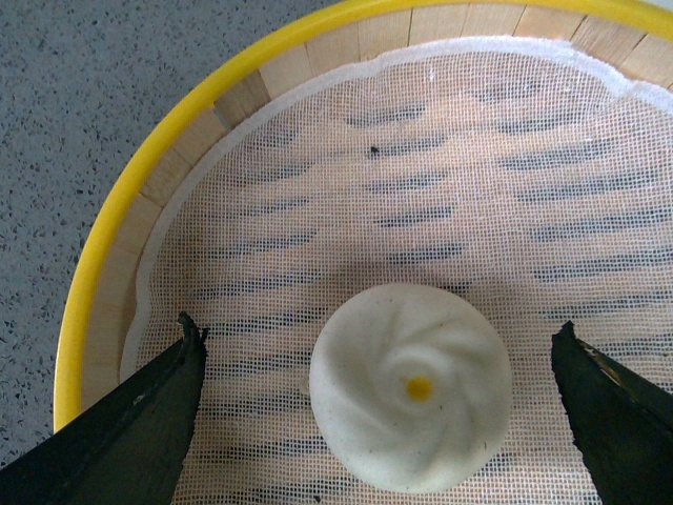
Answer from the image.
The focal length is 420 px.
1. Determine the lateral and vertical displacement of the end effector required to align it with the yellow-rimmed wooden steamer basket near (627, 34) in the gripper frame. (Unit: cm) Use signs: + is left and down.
(-7.7, -6.5)
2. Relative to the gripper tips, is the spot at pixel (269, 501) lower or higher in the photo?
lower
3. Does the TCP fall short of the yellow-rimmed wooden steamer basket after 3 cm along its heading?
yep
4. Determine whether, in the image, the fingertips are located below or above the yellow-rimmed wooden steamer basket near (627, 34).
below
